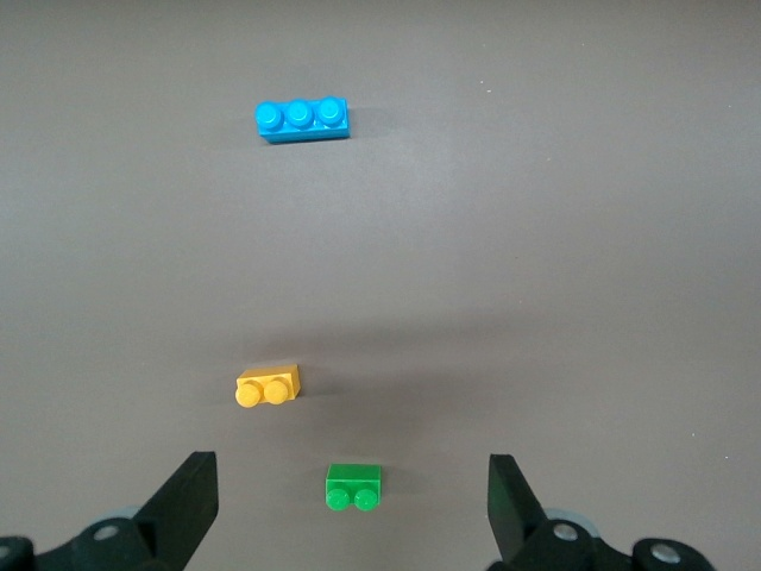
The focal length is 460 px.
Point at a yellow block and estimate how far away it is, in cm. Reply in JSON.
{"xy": [276, 386], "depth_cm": 50.1}
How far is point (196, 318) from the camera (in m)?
0.544
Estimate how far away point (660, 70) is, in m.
0.512
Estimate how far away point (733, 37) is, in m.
0.508
